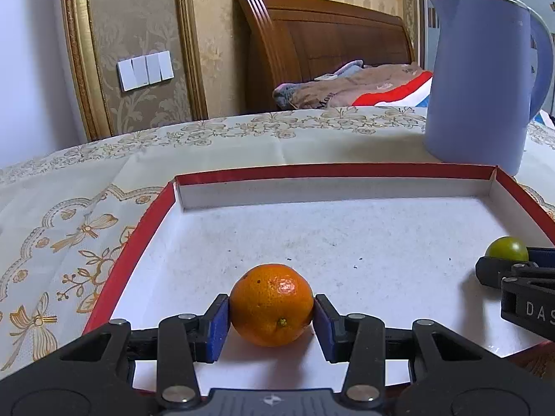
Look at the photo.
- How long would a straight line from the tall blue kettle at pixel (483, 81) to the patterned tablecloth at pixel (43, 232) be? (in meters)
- Looks like 0.515m.
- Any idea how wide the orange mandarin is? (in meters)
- 0.037m, roughly.
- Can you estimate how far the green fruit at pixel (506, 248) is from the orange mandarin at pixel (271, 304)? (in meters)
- Estimated: 0.157m.
